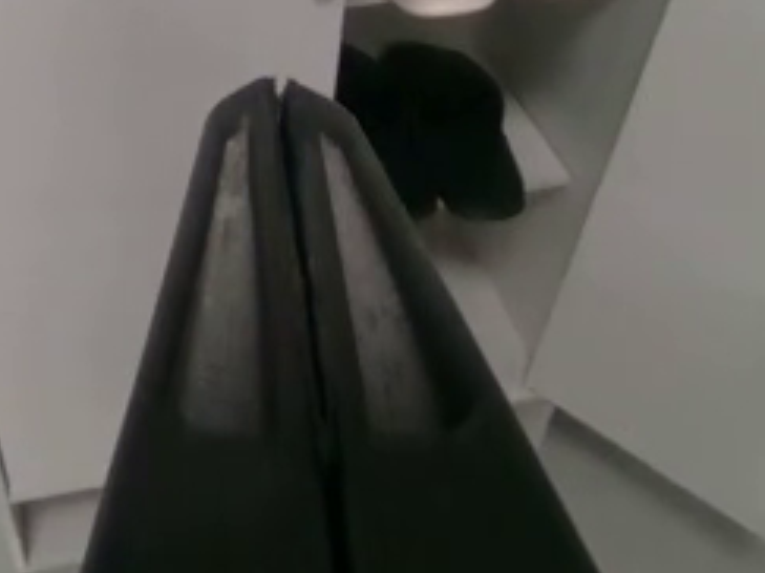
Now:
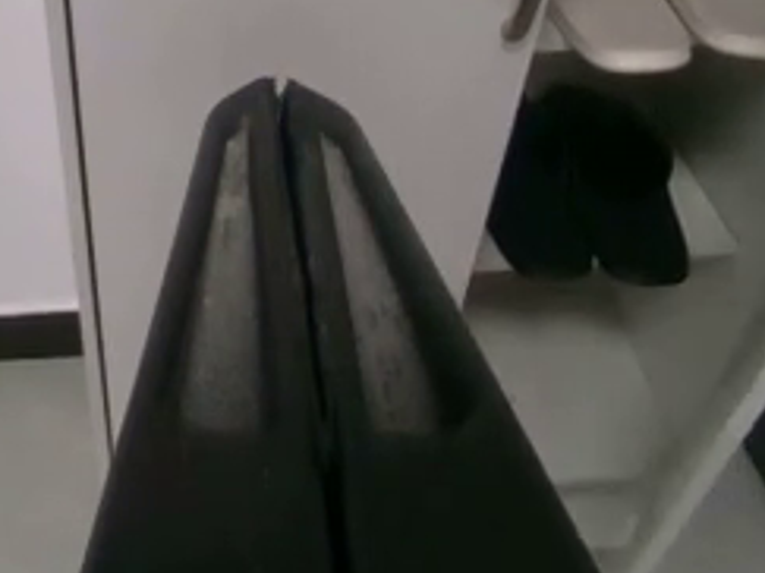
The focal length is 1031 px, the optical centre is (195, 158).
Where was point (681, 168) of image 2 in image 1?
[513, 108]
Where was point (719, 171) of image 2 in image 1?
[546, 108]
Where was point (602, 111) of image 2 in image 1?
[436, 63]
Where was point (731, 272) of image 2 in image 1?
[565, 201]
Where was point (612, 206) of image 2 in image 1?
[451, 149]
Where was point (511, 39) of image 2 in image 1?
out of view
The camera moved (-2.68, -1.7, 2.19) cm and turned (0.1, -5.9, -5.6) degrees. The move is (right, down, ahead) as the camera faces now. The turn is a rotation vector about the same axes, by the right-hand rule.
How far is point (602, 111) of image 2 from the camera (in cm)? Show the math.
Same point in image 1: (436, 63)
Lens distortion: small
Corrected for the turn = (436, 63) rotated by (-0.1, 5.9, 5.6) degrees = (559, 92)
Parallax in x = 559 - 602 = -43 px
Pixels from centre = 559 - 195 = 364 px
Depth = (focal length * move right - pixels from centre * move ahead) / parallax = (1031 * (-2.68) - 364 * 2.19) / (-43) = (-2763.08 - 797.16) / (-43) = -3560.24 / (-43) = 82.8 cm
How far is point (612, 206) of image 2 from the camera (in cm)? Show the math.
Same point in image 1: (451, 149)
Lens distortion: small
Corrected for the turn = (451, 149) rotated by (-0.1, 5.9, 5.6) degrees = (566, 182)
Parallax in x = 566 - 612 = -46 px
Pixels from centre = 566 - 195 = 371 px
Depth = (focal length * move right - pixels from centre * move ahead) / parallax = (1031 * (-2.68) - 371 * 2.19) / (-46) = (-2763.08 - 812.49) / (-46) = -3575.57 / (-46) = 77.7 cm
